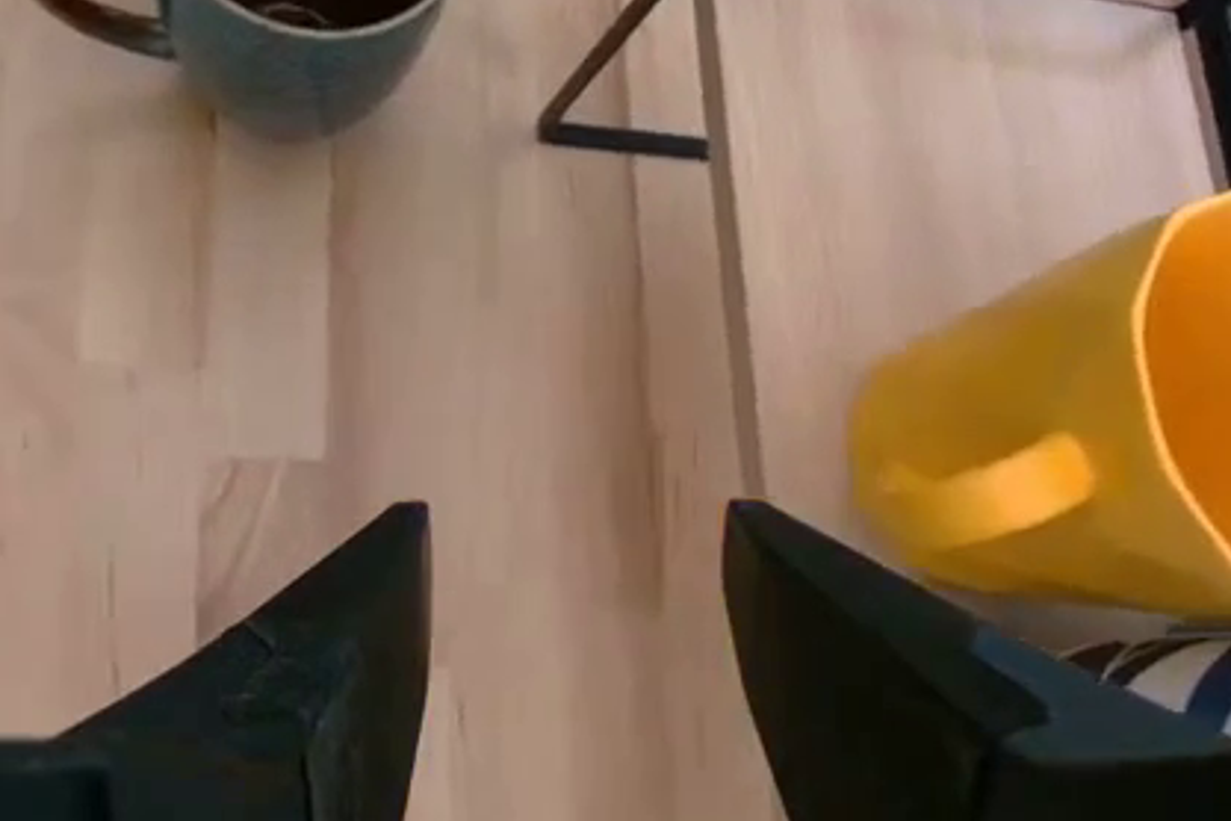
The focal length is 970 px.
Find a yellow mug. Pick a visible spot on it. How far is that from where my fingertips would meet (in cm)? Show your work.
Where the fingertips would meet: at (592, 534), depth ~ 10.9 cm
Yellow mug: at (1149, 441), depth ~ 17.5 cm
Forward = object depth - fingertip depth = 17.5 - 10.9 = 6.6 cm
Right of the fingertips ~ 10.9 cm
Down from the fingertips ~ -0.5 cm
Total distance = sqrt(forward**2 + right**2 + down**2) = sqrt(6.6**2 + 10.9**2 + (-0.5)**2) = 12.8 cm
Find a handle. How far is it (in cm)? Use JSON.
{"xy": [993, 500], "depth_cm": 18.4}
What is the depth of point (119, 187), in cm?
37.3
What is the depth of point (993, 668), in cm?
6.6
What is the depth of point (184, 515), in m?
0.351
